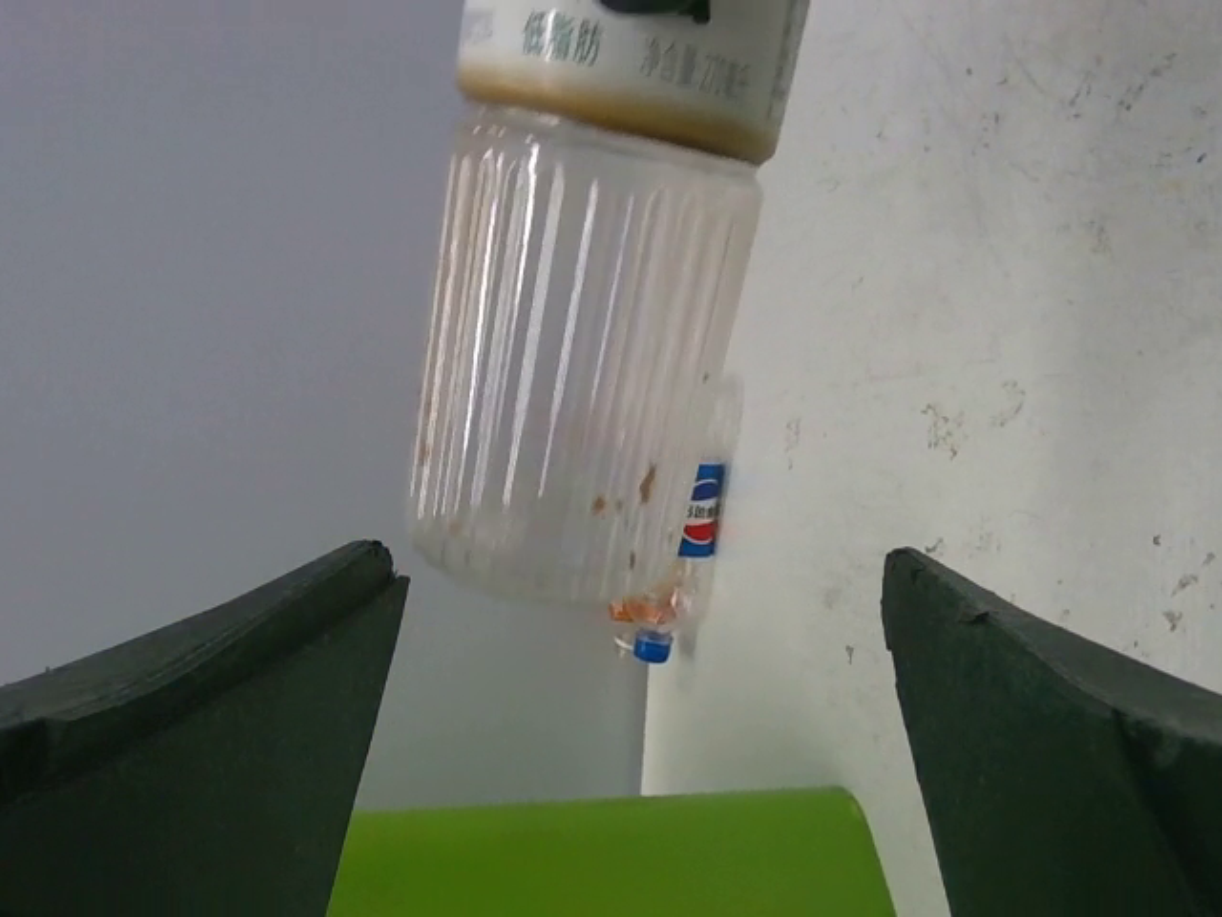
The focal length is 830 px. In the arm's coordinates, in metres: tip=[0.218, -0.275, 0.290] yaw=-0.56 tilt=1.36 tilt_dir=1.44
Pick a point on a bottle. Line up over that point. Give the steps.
Bottle: at (619, 125)
Going straight down, the gripper lands at: (635, 562)
Gap right in the picture ≈ 0.041 m
Gap up in the picture ≈ 0.057 m
Picture right, in the arm's axes = (cos(yaw), sin(yaw)) = (cos(-0.56), sin(-0.56)) = (0.847, -0.531)
Picture up, in the arm's axes = (-sin(yaw), cos(yaw)) = (0.531, 0.847)
Move = gap right · picture right + gap up · picture up = 0.041 · (0.847, -0.531) + 0.057 · (0.531, 0.847) = (0.065, 0.027) m
Target = tip + move = (0.218, -0.275) + (0.065, 0.027) = (0.283, -0.248) m
Distance to move = √(0.065² + 0.027²) = 0.070 m
Lined up before the move (within 0.02 m)? 0.070 ≥ 0.02, so no
